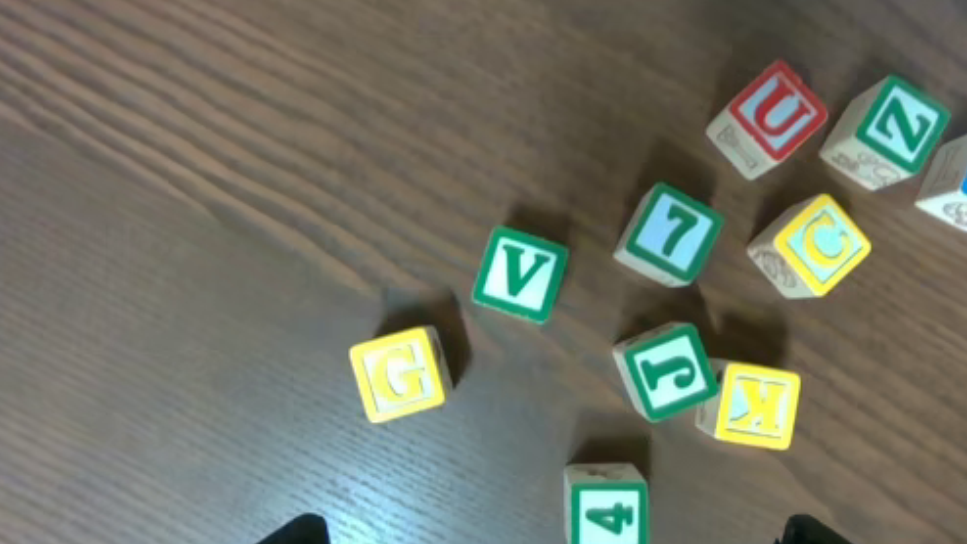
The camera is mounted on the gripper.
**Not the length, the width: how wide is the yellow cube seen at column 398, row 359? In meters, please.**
0.032 m

